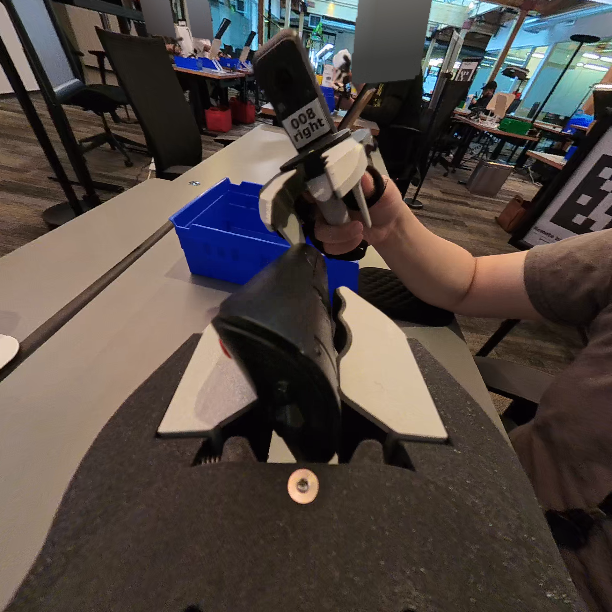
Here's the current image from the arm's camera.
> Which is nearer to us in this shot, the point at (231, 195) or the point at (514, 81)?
I'd say the point at (231, 195).
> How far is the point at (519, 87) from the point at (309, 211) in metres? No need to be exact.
Estimated: 5.8 meters.
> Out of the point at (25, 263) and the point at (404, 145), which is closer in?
It looks like the point at (25, 263) is nearer.
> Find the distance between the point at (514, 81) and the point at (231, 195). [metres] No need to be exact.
Just about 5.9 meters.
